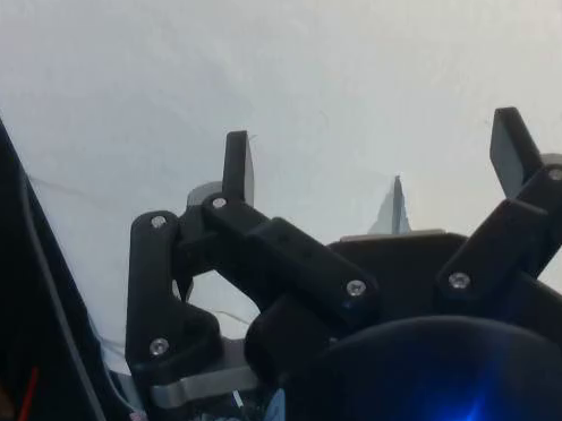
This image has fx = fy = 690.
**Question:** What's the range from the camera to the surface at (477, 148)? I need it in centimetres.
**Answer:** 67.9 cm

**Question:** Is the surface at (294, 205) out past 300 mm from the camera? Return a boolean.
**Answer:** True

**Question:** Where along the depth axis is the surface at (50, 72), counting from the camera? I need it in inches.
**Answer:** 24.8 in

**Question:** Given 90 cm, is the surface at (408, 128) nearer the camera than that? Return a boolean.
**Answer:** True

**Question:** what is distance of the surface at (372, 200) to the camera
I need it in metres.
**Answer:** 0.732 m

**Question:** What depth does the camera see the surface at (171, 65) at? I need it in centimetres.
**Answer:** 62.1 cm

